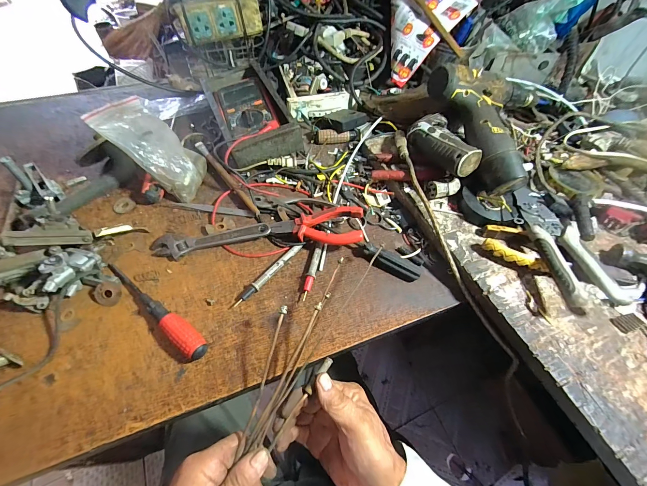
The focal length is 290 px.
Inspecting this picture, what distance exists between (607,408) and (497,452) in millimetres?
931

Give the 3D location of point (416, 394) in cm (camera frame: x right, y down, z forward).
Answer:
(33.5, 54.4, 103.9)

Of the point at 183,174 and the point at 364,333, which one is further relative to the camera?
the point at 183,174

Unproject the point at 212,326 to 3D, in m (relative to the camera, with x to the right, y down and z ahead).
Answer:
(-0.123, 0.092, 0.320)

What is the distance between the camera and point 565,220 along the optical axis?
396 millimetres

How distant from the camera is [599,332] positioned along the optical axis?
0.307 m

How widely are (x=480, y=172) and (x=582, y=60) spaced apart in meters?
0.572

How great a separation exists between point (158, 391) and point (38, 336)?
14.7 cm

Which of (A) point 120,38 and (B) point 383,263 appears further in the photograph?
(A) point 120,38

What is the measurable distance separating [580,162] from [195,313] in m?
0.553

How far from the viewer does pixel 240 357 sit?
0.304 metres

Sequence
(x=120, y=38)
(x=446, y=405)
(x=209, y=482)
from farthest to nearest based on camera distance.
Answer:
(x=120, y=38) > (x=446, y=405) > (x=209, y=482)

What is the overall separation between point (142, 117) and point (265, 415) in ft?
1.308

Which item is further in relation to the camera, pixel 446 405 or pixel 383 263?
pixel 446 405

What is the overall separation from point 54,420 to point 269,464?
200 mm

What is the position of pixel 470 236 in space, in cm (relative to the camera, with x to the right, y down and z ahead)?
(18.9, -0.8, 37.1)

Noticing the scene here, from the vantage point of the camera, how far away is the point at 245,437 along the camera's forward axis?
271mm

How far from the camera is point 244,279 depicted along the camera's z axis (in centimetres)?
35.4

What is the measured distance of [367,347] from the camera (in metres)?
1.091

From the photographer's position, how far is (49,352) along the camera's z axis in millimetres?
294

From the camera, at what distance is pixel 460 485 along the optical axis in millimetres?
907

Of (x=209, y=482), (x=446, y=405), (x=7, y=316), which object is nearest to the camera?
(x=209, y=482)

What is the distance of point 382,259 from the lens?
14.36 inches
